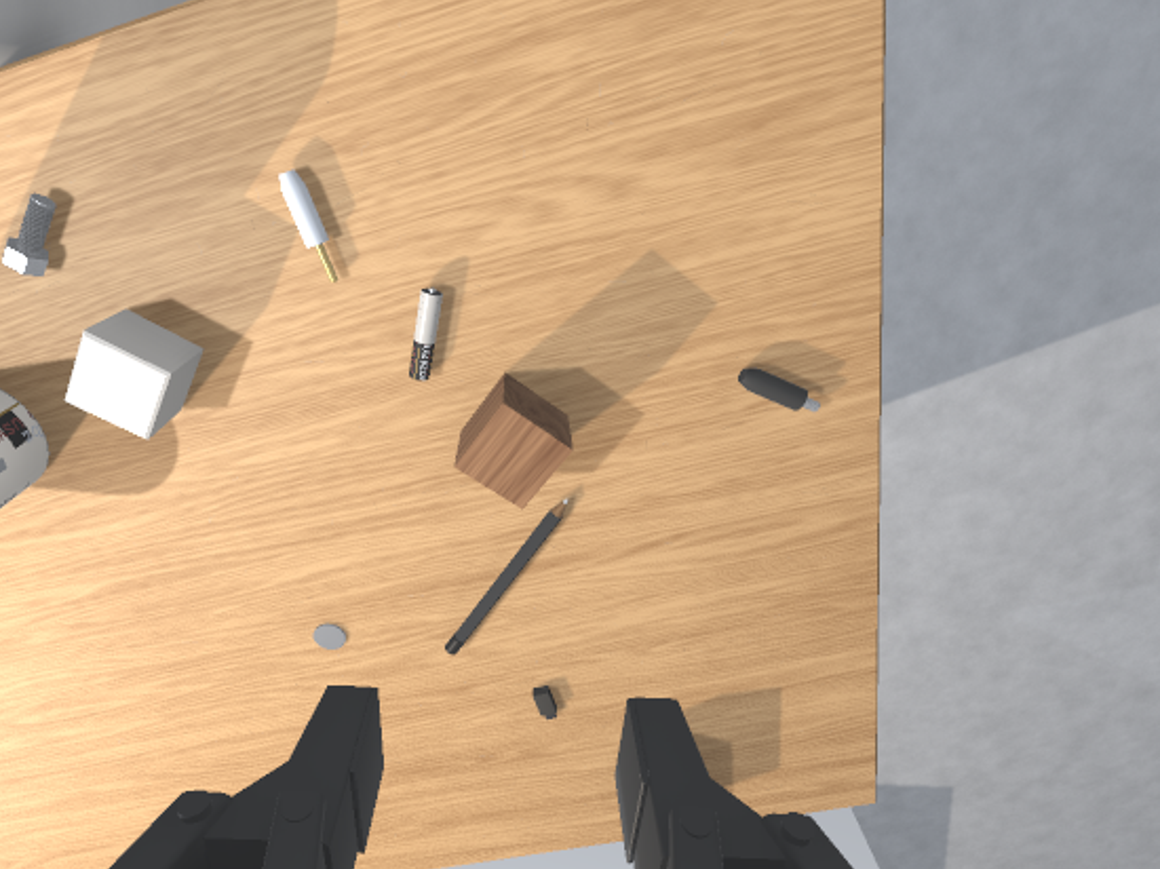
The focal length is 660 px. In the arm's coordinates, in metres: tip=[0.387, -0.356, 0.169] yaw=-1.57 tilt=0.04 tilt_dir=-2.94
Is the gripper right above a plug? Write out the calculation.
Plug: pixel (306, 218)
Going straight down, the gripper lands at: (514, 344)
Offset right in the image ≈ -0.095 m
Offset up in the image ≈ 0.057 m
Image right, in the arm's axes = (cos(yaw), sin(yaw)) = (cos(-1.57), sin(-1.57)) = (0.001, -1.000)
Image up, in the arm's axes = (-sin(yaw), cos(yaw)) = (1.000, 0.001)
Move = offset right * image right + offset up * image up = -0.095 * (0.001, -1.000) + 0.057 * (1.000, 0.001) = (0.057, 0.095) m
New position = tip + move = (0.387, -0.356) + (0.057, 0.095) = (0.444, -0.261) m
Length of the move = sqrt(0.057^2 + 0.095^2) = 0.111 m
Lined up (within 0.02 m)? 0.111 >= 0.02, so no
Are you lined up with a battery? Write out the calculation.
Battery: pixel (424, 334)
Going straight down, the gripper lands at: (514, 344)
Offset right in the image ≈ -0.044 m
Offset up in the image ≈ 0.007 m
Image right, in the arm's axes = (cos(yaw), sin(yaw)) = (cos(-1.57), sin(-1.57)) = (0.001, -1.000)
Image up, in the arm's axes = (-sin(yaw), cos(yaw)) = (1.000, 0.001)
Move = offset right * image right + offset up * image up = -0.044 * (0.001, -1.000) + 0.007 * (1.000, 0.001) = (0.007, 0.044) m
New position = tip + move = (0.387, -0.356) + (0.007, 0.044) = (0.394, -0.312) m
Length of the move = sqrt(0.007^2 + 0.044^2) = 0.045 m
Lined up (within 0.02 m)? 0.045 >= 0.02, so no
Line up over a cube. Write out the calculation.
Cube: pixel (513, 441)
Going straight down, the gripper lands at: (514, 344)
Offset right in the image ≈ 0.001 m
Offset up in the image ≈ -0.034 m
Image right, in the arm's axes = (cos(yaw), sin(yaw)) = (cos(-1.57), sin(-1.57)) = (0.001, -1.000)
Image up, in the arm's axes = (-sin(yaw), cos(yaw)) = (1.000, 0.001)
Move = offset right * image right + offset up * image up = 0.001 * (0.001, -1.000) + (-0.034) * (1.000, 0.001) = (-0.034, -0.001) m
New position = tip + move = (0.387, -0.356) + (-0.034, -0.001) = (0.353, -0.357) m
Length of the move = sqrt((-0.034)^2 + (-0.001)^2) = 0.034 m
Lined up to begin with (within 0.02 m)? 0.034 >= 0.02, so no
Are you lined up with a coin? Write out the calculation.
Coin: pixel (330, 635)
Going straight down, the gripper lands at: (514, 344)
Offset right in the image ≈ -0.111 m
Offset up in the image ≈ -0.198 m
Image right, in the arm's axes = (cos(yaw), sin(yaw)) = (cos(-1.57), sin(-1.57)) = (0.001, -1.000)
Image up, in the arm's axes = (-sin(yaw), cos(yaw)) = (1.000, 0.001)
Move = offset right * image right + offset up * image up = -0.111 * (0.001, -1.000) + (-0.198) * (1.000, 0.001) = (-0.198, 0.111) m
New position = tip + move = (0.387, -0.356) + (-0.198, 0.111) = (0.189, -0.245) m
Length of the move = sqrt((-0.198)^2 + 0.111^2) = 0.227 m
Lined up (within 0.02 m)? 0.227 >= 0.02, so no
